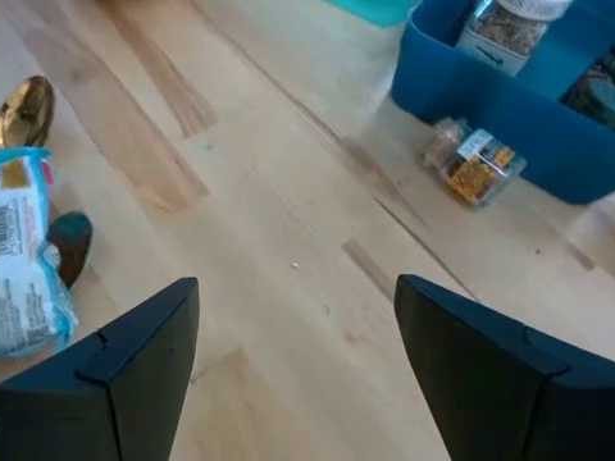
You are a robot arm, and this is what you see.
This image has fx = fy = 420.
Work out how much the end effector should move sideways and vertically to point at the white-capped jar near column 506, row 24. 13.0 centimeters right; 8.2 centimeters up.
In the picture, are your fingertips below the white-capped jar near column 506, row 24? Yes.
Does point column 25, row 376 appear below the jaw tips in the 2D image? Yes.
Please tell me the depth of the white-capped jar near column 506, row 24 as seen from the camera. 24.4 centimeters.
